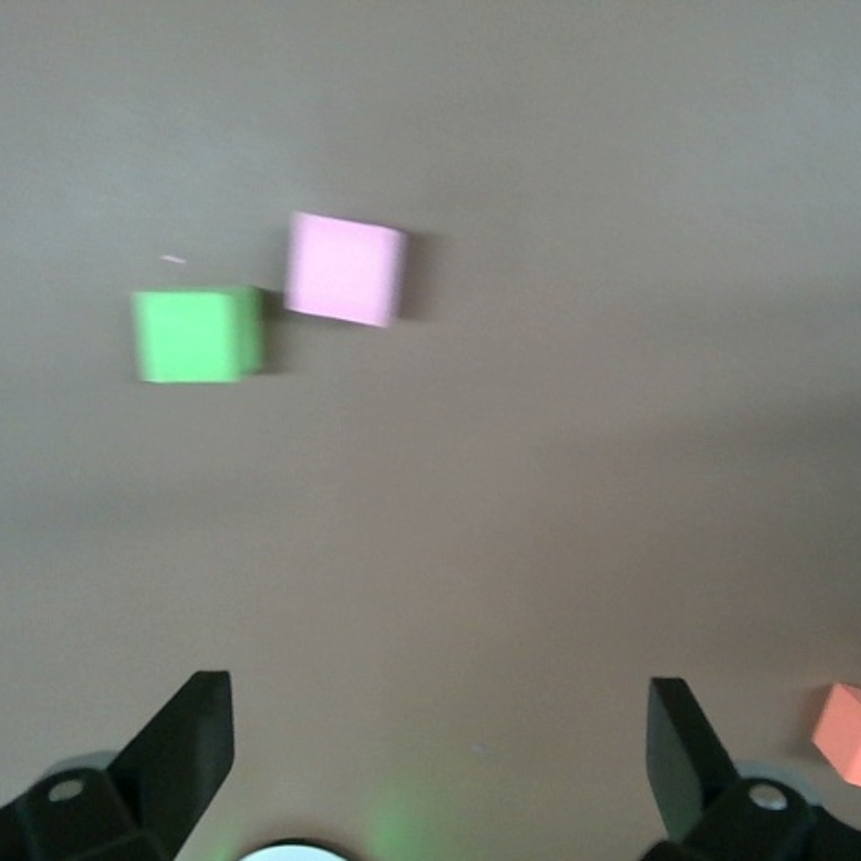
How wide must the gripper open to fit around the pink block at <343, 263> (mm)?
71 mm.
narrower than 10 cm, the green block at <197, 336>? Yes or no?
Yes.
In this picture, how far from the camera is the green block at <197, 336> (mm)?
471 mm.
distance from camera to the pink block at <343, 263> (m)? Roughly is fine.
0.46 m.
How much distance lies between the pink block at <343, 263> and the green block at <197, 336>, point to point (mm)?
111 mm.
